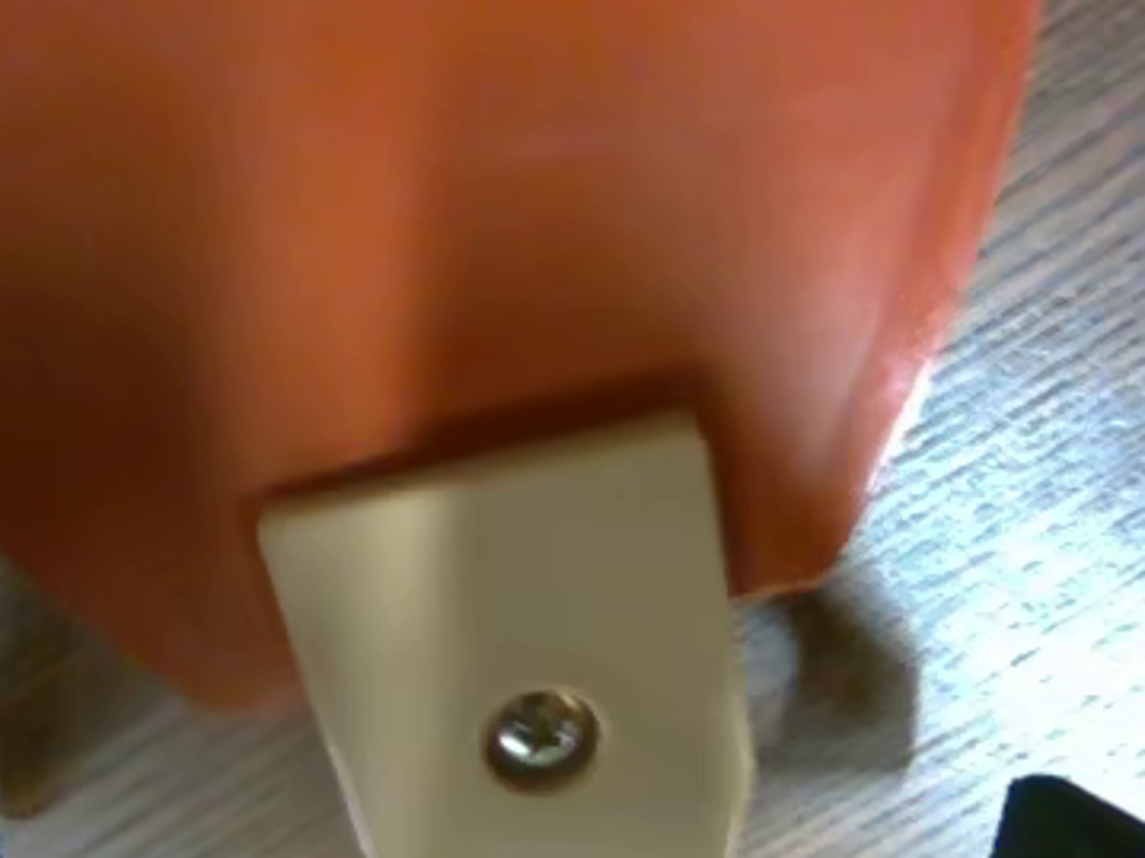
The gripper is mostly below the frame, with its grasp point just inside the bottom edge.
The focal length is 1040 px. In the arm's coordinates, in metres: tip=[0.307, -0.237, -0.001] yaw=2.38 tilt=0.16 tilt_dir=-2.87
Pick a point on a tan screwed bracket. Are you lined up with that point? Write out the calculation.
Tan screwed bracket: pixel (502, 578)
Spot straight below the gripper: (479, 829)
Error right in the image ≈ 0.001 m
Error up in the image ≈ 0.028 m
Image right, in the arm's axes = (cos(yaw), sin(yaw)) = (cos(2.38), sin(2.38)) = (-0.724, 0.690)
Image up, in the arm's axes = (-sin(yaw), cos(yaw)) = (-0.690, -0.724)
Move = error right × image right + error up × image up = 0.001 × (-0.724, 0.690) + 0.028 × (-0.690, -0.724) = (-0.020, -0.020) m
Goal = tip + move = (0.307, -0.237) + (-0.020, -0.020) = (0.287, -0.257) m
Length of the move = √((-0.020)² + (-0.020)²) = 0.028 m
Lined up (within 0.02 m)? 0.028 ≥ 0.02, so no
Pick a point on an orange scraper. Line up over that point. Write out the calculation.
Orange scraper: pixel (358, 228)
Spot straight below the gripper: (479, 829)
Error right in the image ≈ -0.010 m
Error up in the image ≈ 0.054 m
Image right, in the arm's axes = (cos(yaw), sin(yaw)) = (cos(2.38), sin(2.38)) = (-0.724, 0.690)
Image up, in the arm's axes = (-sin(yaw), cos(yaw)) = (-0.690, -0.724)
Move = error right × image right + error up × image up = -0.010 × (-0.724, 0.690) + 0.054 × (-0.690, -0.724) = (-0.030, -0.046) m
Goal = tip + move = (0.307, -0.237) + (-0.030, -0.046) = (0.277, -0.283) m
Length of the move = √((-0.030)² + (-0.046)²) = 0.055 m
Lined up already (within 0.02 m)? 0.055 ≥ 0.02, so no
